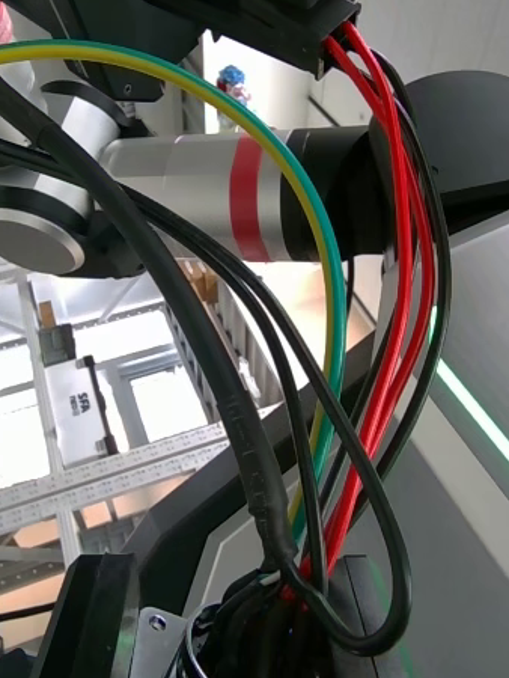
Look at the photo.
Pixel <449, 656> has a depth from the camera of 0.5 feet.
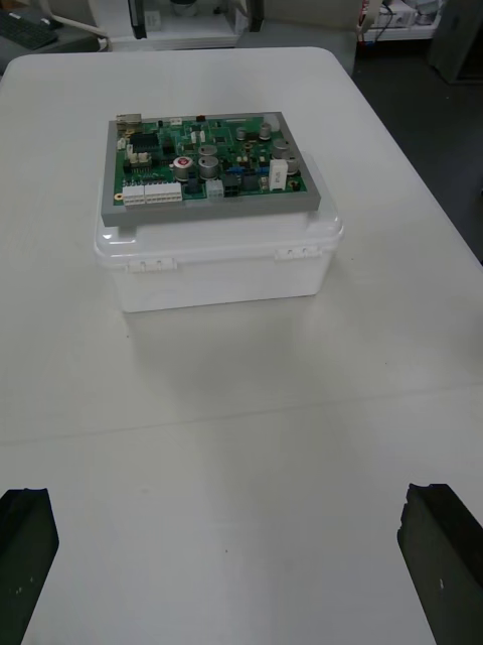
Pixel <380, 136> has a depth from the camera of 2.4 feet.
